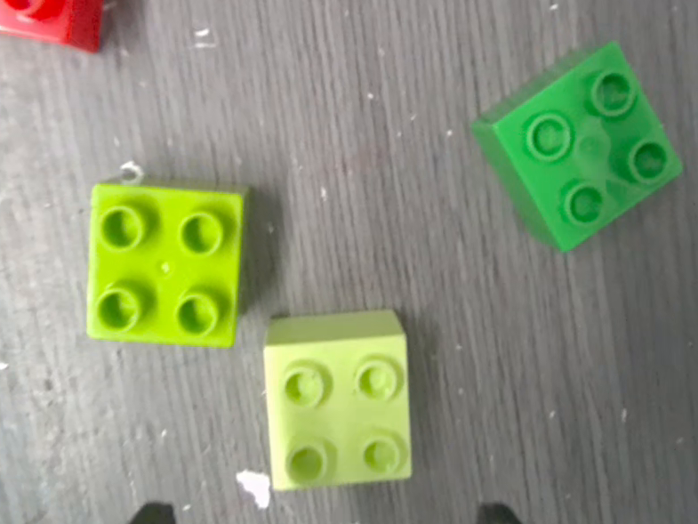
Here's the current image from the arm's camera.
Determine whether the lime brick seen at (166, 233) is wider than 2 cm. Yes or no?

yes

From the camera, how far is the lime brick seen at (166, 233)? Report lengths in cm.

12.7 cm

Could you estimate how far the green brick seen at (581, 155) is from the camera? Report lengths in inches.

5.1 in

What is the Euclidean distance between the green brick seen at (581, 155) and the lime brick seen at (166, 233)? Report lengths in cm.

9.0 cm

